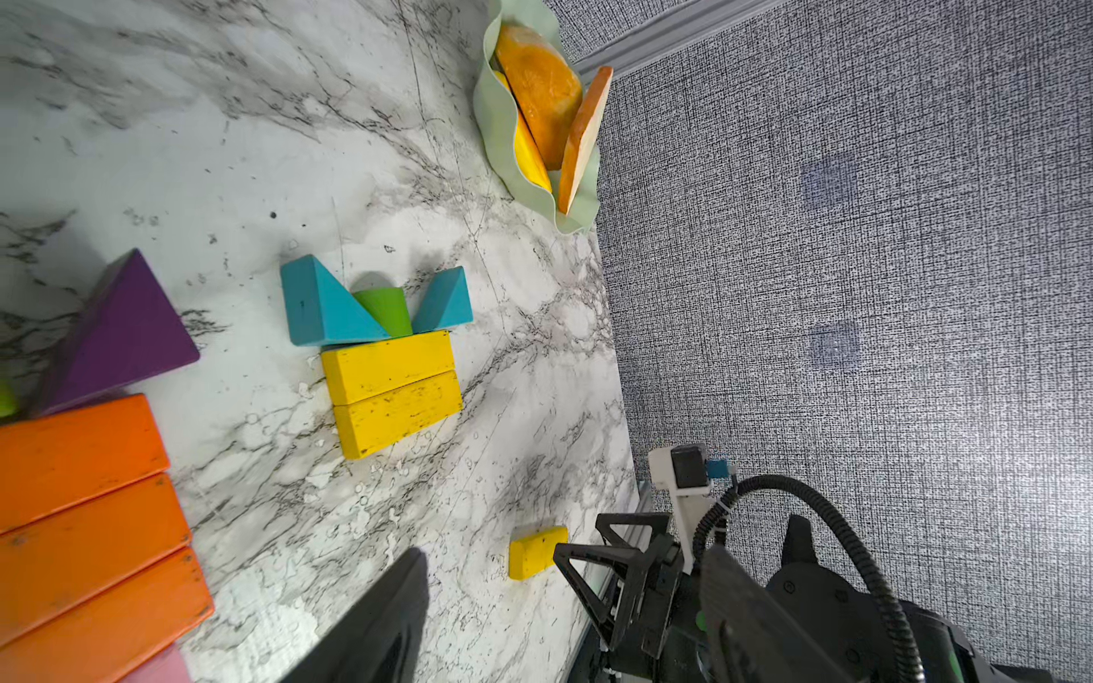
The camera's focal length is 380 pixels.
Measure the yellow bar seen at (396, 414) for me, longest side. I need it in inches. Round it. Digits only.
3
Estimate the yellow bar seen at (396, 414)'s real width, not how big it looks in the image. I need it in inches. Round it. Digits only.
1
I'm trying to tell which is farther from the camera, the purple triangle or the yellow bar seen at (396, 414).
yellow bar
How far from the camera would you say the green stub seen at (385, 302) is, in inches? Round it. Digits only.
9
